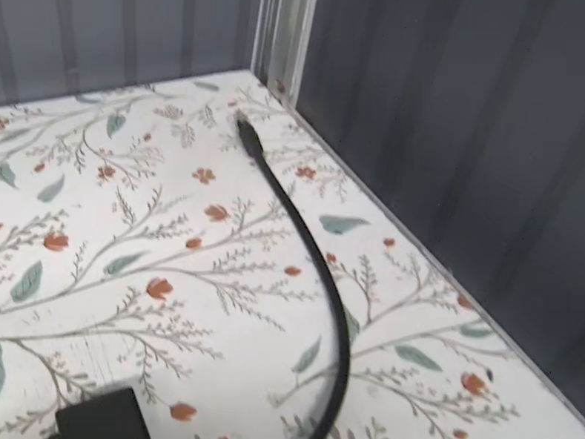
Pixel (184, 147) lies at roughly 15.1 in from the camera.
The distance between the lens and pixel (226, 338) is 10.2 in.
The z-distance from the camera to pixel (190, 242) is 12.1 in.
